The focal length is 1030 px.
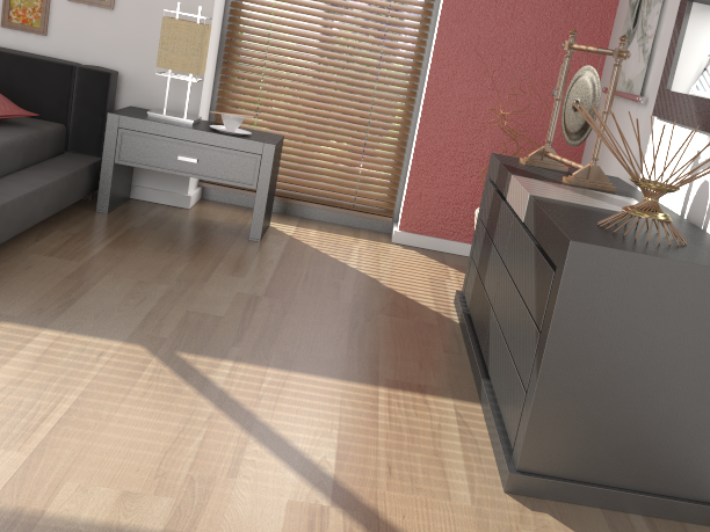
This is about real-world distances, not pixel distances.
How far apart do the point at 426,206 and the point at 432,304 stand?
1100 millimetres

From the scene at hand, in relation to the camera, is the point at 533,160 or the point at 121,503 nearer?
the point at 121,503

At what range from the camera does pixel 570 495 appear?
7.70 feet

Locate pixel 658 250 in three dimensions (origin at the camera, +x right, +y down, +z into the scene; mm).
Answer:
(695, -35, 2320)

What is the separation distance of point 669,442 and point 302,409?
0.92 metres

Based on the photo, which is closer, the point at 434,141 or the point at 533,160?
the point at 533,160

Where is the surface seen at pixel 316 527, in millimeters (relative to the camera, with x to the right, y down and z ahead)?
(-77, 520, 2031)

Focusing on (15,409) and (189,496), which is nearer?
(189,496)

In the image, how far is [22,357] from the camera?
2.66 metres

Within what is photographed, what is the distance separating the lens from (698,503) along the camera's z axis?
7.71 feet

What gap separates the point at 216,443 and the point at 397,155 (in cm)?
295

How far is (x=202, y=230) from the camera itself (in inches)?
177

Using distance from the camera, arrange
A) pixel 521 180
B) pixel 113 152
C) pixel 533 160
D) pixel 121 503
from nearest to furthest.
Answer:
pixel 121 503 → pixel 521 180 → pixel 533 160 → pixel 113 152

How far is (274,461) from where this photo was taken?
2.30 metres

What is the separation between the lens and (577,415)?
232cm

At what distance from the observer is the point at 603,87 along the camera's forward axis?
4.59 metres

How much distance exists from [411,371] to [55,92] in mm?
2358

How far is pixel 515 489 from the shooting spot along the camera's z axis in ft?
7.70

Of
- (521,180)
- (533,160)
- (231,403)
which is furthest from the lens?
(533,160)

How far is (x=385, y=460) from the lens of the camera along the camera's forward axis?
2.41m

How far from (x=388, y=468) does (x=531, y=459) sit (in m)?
0.33

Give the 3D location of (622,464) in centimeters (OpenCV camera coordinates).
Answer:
(62, 46, 235)

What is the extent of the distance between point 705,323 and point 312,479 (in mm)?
945
